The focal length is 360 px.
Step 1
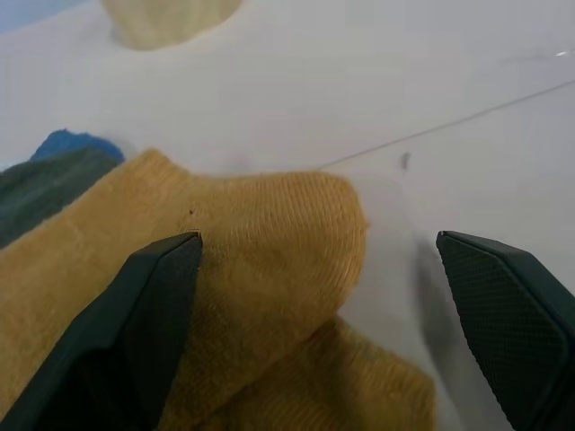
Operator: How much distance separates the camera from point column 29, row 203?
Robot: 14.7 cm
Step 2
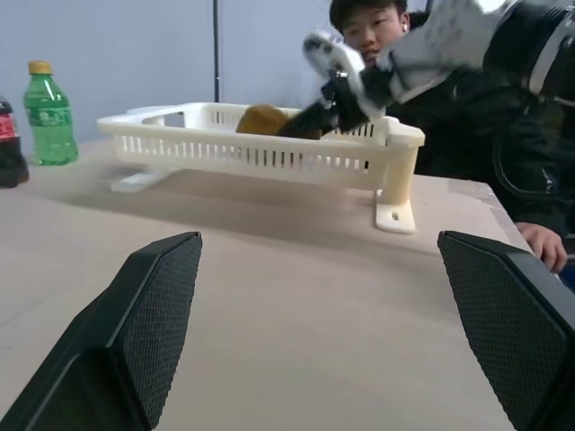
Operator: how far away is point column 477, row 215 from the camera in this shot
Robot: 43.2 cm
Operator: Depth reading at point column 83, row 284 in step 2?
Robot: 27.1 cm
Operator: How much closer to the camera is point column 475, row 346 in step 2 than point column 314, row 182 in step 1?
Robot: 2.4 cm
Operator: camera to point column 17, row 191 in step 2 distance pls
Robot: 45.8 cm
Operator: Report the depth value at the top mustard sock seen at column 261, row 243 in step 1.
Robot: 10.1 cm
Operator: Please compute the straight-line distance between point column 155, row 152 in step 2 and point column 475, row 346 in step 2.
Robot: 38.9 cm
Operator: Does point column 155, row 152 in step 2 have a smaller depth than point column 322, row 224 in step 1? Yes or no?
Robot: no
